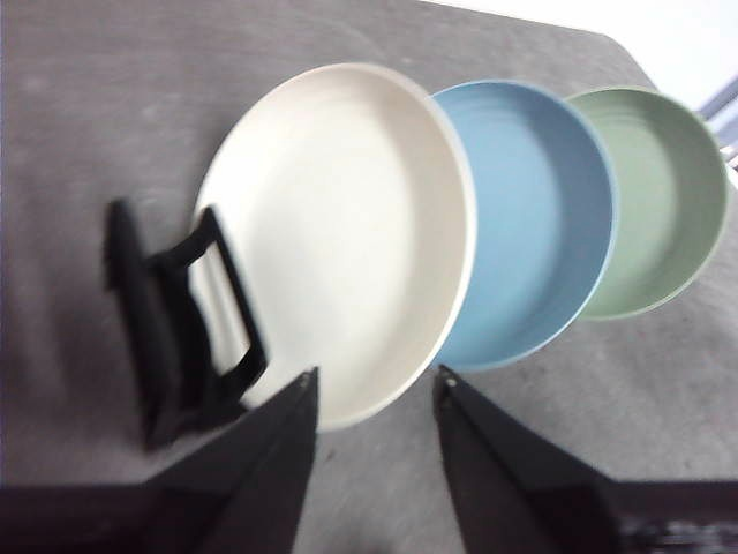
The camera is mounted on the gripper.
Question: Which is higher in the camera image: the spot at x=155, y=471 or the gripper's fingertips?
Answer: the gripper's fingertips

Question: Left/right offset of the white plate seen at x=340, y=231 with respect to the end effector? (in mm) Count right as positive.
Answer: -23

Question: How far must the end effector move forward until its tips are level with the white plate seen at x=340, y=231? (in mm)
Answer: 195

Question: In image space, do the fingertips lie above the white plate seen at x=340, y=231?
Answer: no

